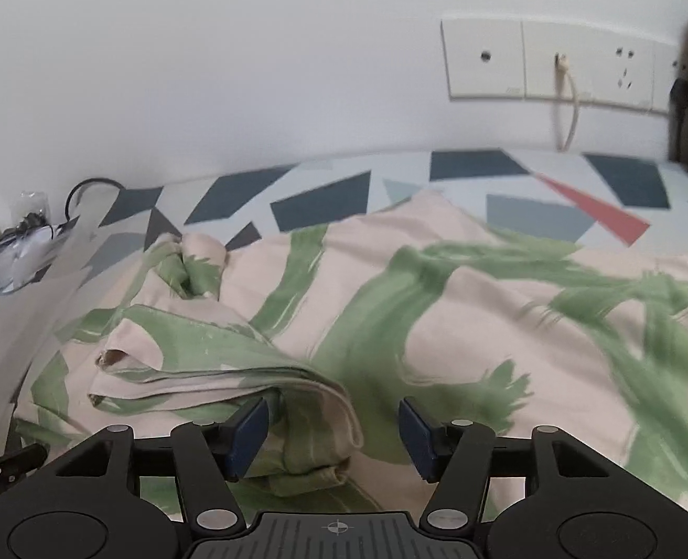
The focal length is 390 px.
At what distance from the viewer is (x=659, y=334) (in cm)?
18.7

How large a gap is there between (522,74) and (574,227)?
0.188 meters

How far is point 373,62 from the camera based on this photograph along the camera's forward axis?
0.376 metres

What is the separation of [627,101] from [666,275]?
0.242 m

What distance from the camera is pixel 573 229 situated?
289mm

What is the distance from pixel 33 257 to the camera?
0.477m

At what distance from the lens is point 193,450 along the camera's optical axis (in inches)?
2.94

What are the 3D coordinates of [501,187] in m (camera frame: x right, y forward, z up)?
(0.151, 0.350, 0.090)

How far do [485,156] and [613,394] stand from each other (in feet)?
0.988

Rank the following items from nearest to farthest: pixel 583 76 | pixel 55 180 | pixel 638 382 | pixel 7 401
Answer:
1. pixel 638 382
2. pixel 7 401
3. pixel 583 76
4. pixel 55 180

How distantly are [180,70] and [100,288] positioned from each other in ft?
0.903

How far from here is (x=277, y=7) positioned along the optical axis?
341 millimetres

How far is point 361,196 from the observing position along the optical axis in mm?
376

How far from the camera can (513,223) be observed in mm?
307

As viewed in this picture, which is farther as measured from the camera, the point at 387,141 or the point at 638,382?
the point at 387,141

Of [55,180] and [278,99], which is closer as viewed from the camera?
[278,99]

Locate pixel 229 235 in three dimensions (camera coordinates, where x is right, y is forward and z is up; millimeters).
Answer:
(-111, 371, 44)

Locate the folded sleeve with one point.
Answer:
(226,371)
